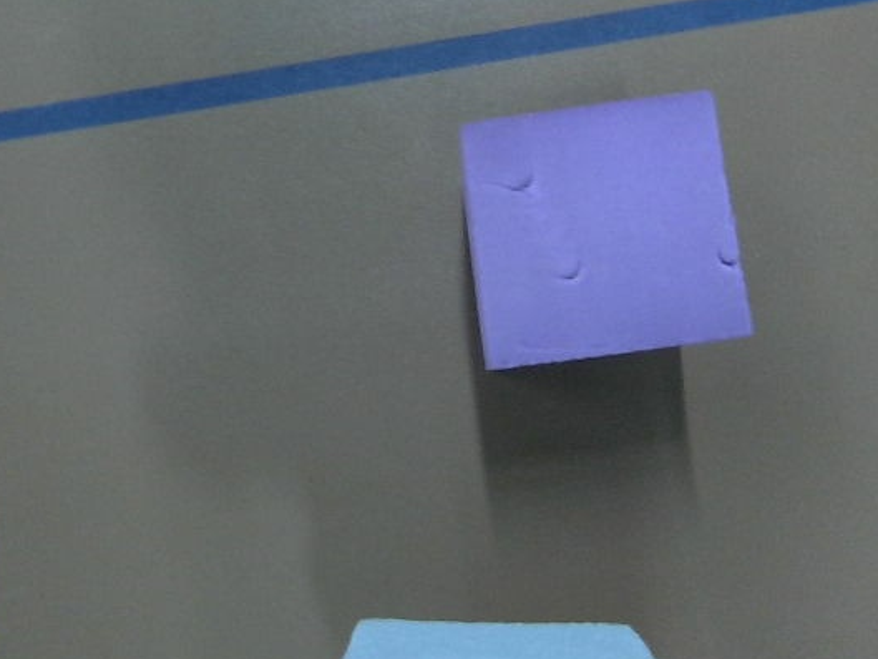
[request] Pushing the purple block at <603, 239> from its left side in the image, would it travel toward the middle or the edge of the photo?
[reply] the edge
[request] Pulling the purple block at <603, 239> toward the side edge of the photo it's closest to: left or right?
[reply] right
